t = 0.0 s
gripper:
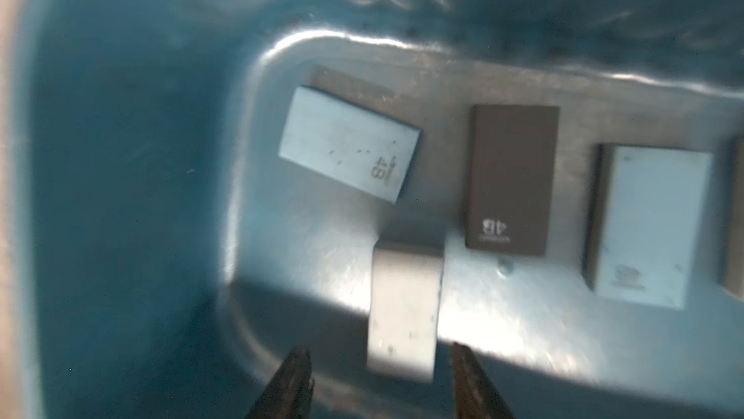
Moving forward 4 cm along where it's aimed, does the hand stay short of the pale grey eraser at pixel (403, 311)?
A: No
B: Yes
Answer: A: No
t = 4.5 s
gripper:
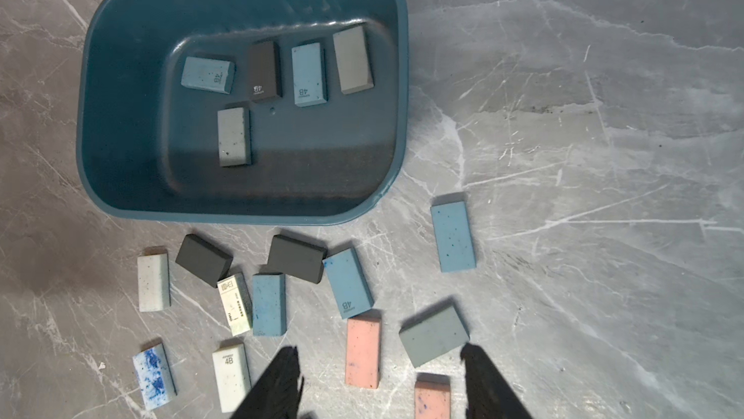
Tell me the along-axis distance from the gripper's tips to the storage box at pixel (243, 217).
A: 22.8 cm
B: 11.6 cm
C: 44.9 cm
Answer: B: 11.6 cm
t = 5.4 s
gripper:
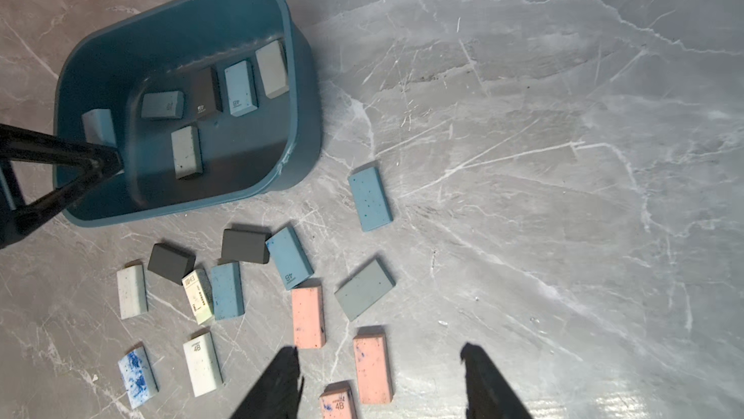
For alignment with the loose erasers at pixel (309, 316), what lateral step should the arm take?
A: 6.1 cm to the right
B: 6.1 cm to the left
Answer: B: 6.1 cm to the left
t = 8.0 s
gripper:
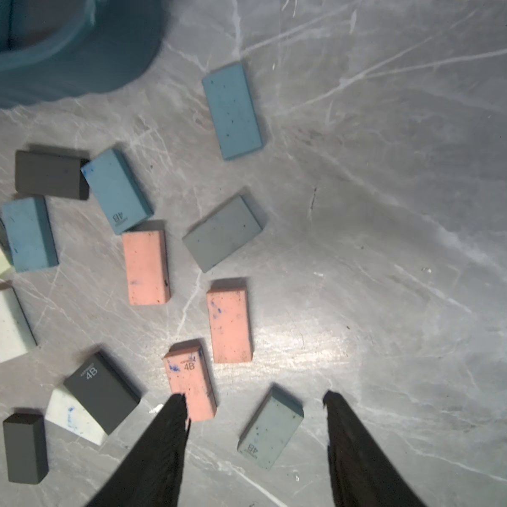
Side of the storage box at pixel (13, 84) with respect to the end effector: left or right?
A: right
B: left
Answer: B: left
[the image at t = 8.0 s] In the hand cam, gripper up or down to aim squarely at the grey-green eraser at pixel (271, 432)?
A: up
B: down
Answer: B: down
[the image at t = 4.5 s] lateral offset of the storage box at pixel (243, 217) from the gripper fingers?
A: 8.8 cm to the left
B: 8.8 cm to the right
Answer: A: 8.8 cm to the left
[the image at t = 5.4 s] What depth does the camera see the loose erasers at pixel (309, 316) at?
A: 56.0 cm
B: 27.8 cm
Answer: B: 27.8 cm
